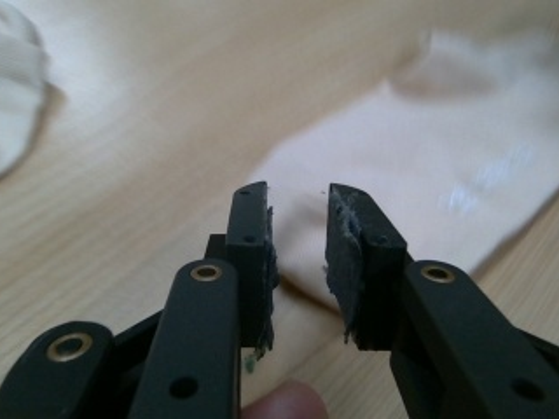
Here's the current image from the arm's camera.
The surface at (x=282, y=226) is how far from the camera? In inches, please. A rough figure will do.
Around 5 in.
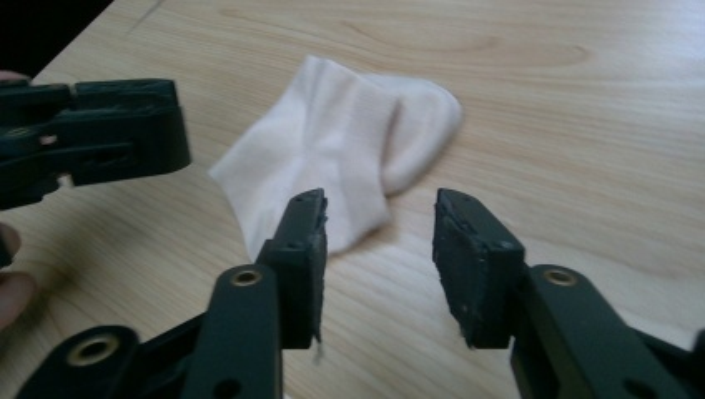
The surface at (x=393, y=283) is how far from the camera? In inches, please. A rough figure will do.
Around 6 in.
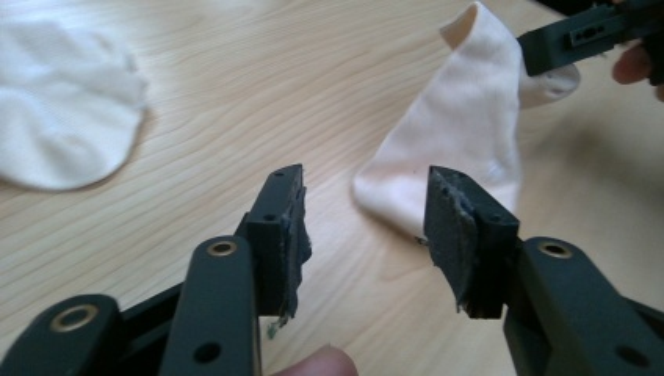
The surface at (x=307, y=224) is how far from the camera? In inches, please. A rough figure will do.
Around 6 in.
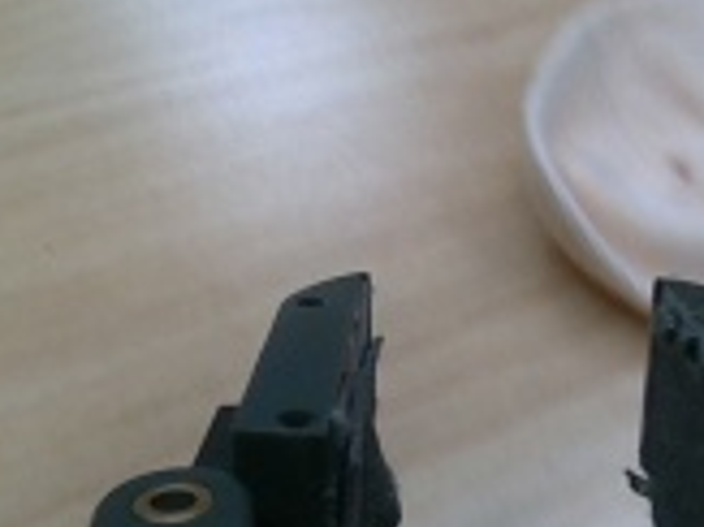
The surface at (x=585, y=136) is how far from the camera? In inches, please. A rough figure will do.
Around 7 in.
